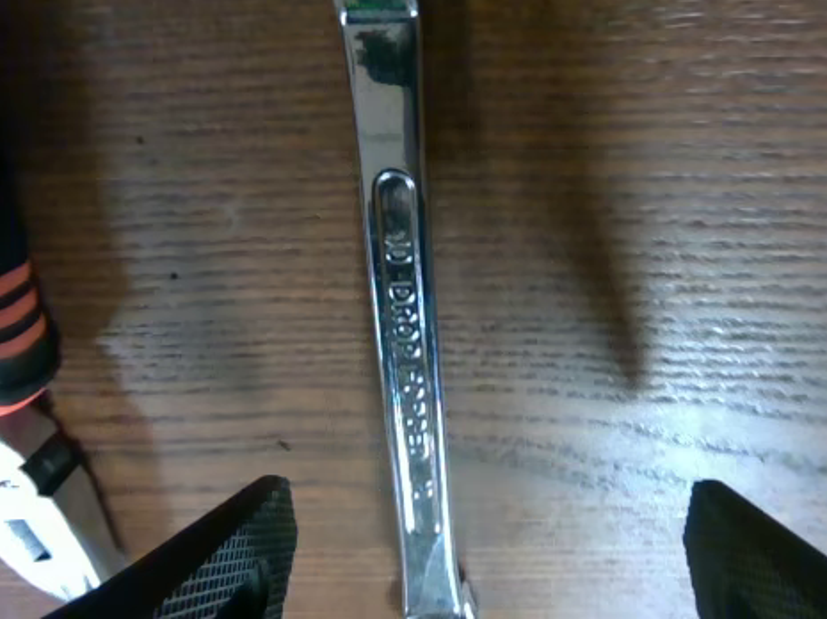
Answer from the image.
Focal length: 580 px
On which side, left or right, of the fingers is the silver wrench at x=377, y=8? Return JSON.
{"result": "left"}

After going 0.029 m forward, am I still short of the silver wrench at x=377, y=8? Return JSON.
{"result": false}

